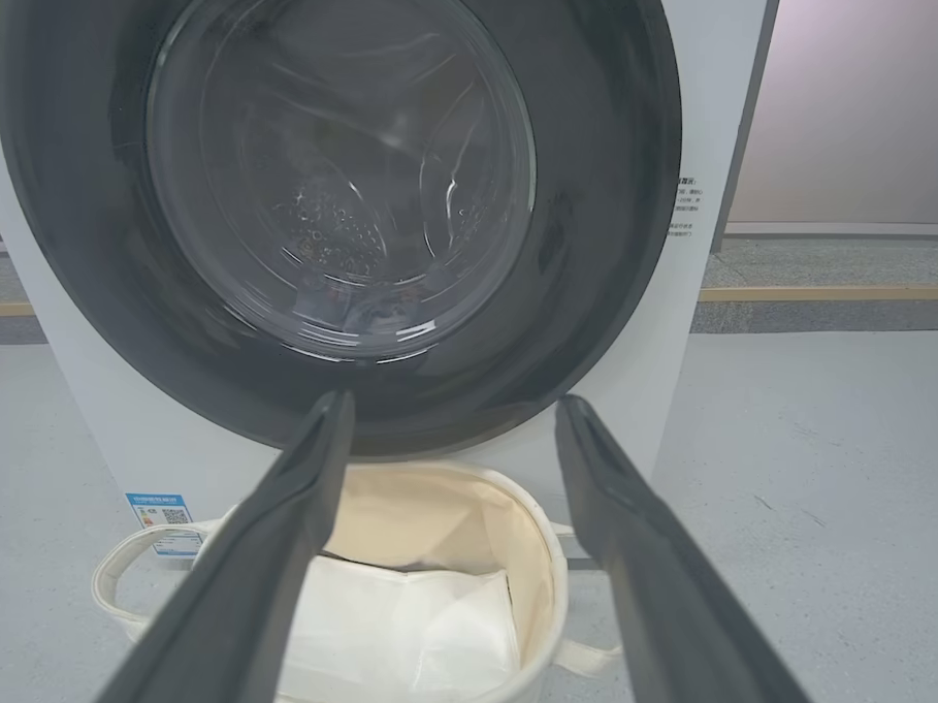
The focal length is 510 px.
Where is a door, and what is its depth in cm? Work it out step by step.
Location: (599, 200)
Edges: (29, 225), (669, 225)
Apparent size = 669 − 29 = 640 px
Actual size ≈ 46.5 cm
Depth = focal length × actual size ÷ apparent size = 510 × 46.5 ÷ 640 = 37.1 cm
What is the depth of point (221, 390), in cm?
45.6
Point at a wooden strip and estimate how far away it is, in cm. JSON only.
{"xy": [898, 293], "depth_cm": 115.9}
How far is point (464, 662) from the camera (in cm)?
47.0
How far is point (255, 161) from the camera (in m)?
0.42
